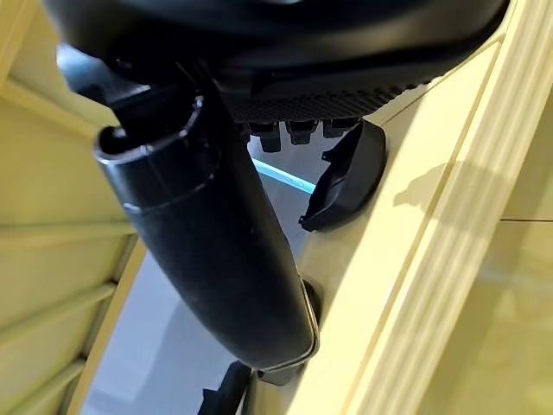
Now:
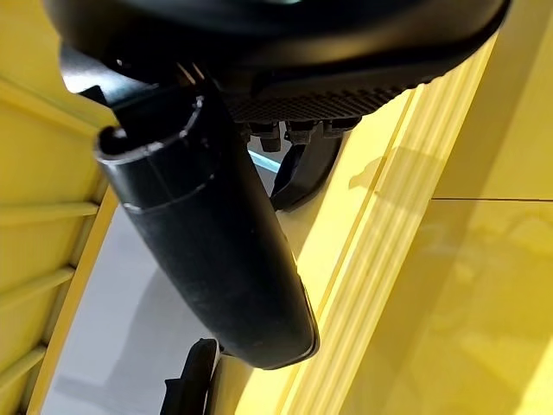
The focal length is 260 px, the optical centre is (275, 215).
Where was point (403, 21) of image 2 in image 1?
on the gripper
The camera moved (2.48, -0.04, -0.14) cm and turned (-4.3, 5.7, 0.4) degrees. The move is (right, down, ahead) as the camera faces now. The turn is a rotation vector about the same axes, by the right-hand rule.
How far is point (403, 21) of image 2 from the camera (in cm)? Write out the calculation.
Match in image 1: it moves with the camera, so can't triangulate
Depth by eye ≈ 4.8 cm
